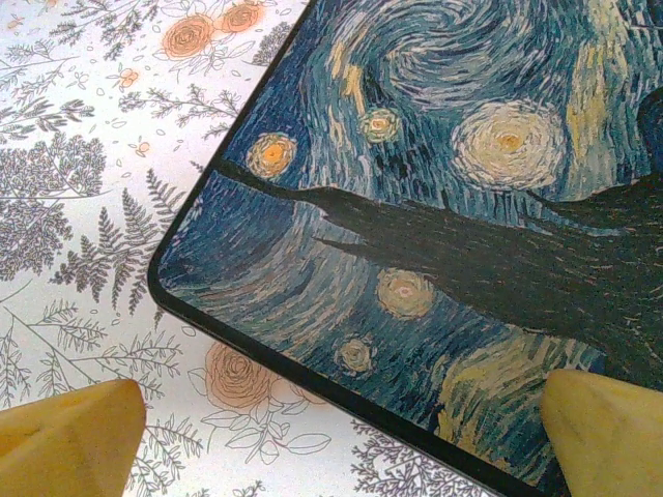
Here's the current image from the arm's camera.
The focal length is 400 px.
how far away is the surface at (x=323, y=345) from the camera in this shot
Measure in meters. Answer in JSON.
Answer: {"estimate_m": 0.110}
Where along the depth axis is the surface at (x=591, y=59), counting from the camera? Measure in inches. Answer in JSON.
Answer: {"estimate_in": 4.7}
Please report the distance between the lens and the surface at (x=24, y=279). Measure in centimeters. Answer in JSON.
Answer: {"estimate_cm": 24.8}
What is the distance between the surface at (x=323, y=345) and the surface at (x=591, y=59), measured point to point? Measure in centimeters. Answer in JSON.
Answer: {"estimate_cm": 11.6}
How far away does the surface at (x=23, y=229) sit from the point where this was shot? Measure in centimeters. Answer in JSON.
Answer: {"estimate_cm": 26.2}
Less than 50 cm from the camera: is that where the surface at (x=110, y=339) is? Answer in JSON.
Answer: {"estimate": true}
